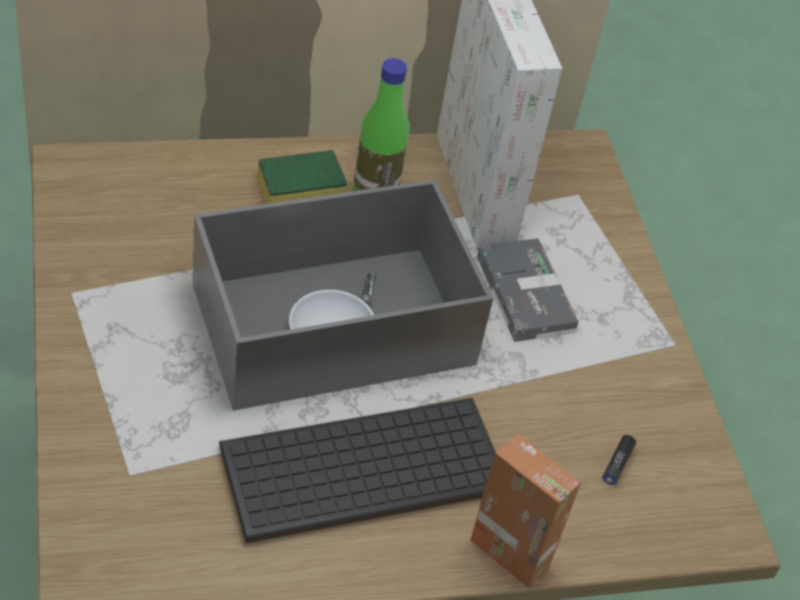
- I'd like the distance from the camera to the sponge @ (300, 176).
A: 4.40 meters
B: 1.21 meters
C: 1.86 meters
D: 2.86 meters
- C
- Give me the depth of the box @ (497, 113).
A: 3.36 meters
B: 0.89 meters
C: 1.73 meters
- C
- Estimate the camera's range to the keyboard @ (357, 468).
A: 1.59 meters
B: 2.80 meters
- A
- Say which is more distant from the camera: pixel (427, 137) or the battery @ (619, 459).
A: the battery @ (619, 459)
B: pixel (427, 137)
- B
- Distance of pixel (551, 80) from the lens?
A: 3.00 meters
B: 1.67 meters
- B
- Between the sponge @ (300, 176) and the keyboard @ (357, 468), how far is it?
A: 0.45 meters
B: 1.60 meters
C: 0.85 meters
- A
